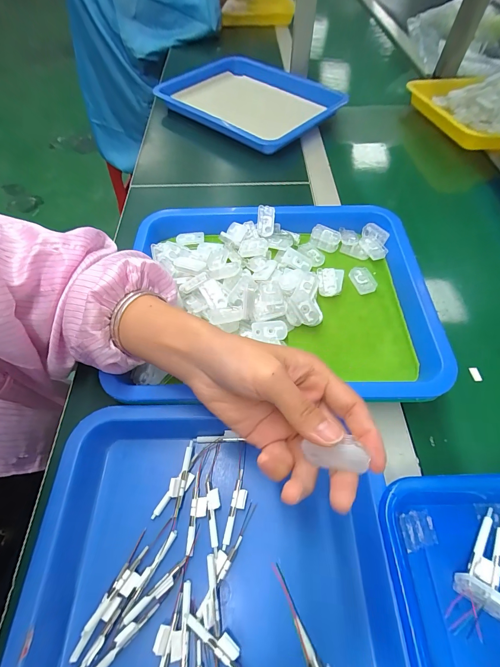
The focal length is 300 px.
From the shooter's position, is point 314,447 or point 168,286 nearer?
point 314,447

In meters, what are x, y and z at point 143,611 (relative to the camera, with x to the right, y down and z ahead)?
(-0.076, 0.201, 0.212)

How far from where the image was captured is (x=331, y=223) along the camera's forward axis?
39.7 cm

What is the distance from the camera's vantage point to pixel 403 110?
645mm

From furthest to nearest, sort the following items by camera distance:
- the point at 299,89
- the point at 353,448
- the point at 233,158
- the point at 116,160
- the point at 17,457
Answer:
1. the point at 116,160
2. the point at 299,89
3. the point at 233,158
4. the point at 17,457
5. the point at 353,448

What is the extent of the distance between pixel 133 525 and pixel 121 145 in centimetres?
130.6

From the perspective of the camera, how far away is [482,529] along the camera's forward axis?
0.724 ft

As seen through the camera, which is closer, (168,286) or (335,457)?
(335,457)

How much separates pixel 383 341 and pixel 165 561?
28.3 centimetres

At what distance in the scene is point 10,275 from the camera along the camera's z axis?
241 millimetres

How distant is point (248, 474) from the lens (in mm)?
260

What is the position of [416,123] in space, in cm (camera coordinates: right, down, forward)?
(35.7, -44.8, 63.9)

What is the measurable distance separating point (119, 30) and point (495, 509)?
127.5 centimetres

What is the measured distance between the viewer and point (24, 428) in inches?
10.57

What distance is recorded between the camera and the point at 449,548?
22.0 cm

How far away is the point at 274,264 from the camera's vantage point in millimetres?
350

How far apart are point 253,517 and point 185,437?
0.09 m

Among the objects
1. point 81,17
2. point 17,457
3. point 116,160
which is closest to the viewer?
point 17,457

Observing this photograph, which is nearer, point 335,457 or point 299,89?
point 335,457

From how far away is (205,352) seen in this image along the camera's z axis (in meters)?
0.20

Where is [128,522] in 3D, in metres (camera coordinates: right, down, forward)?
(-0.105, 0.164, 0.255)

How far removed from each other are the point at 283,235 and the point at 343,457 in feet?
0.95

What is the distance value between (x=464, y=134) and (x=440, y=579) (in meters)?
0.67
